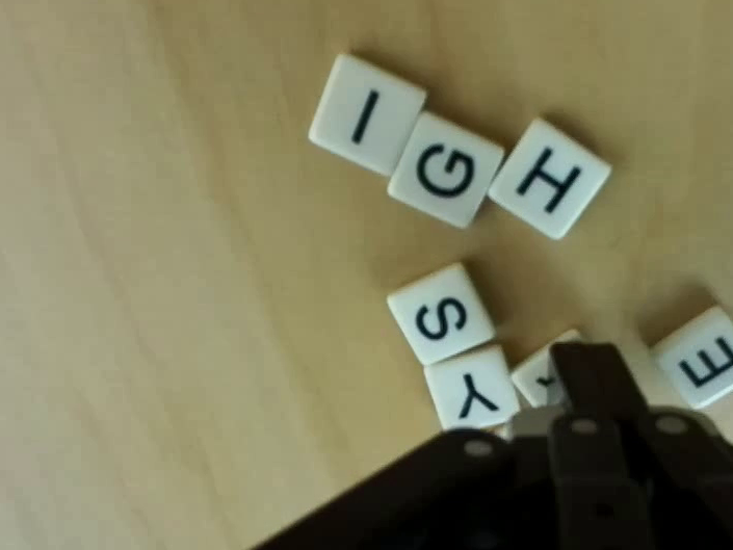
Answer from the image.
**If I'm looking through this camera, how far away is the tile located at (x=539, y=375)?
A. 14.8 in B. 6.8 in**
B. 6.8 in

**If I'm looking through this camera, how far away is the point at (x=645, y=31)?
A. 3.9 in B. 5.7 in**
B. 5.7 in

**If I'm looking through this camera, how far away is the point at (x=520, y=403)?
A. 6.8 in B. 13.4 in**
A. 6.8 in

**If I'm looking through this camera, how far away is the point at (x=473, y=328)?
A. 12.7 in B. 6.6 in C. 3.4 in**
B. 6.6 in

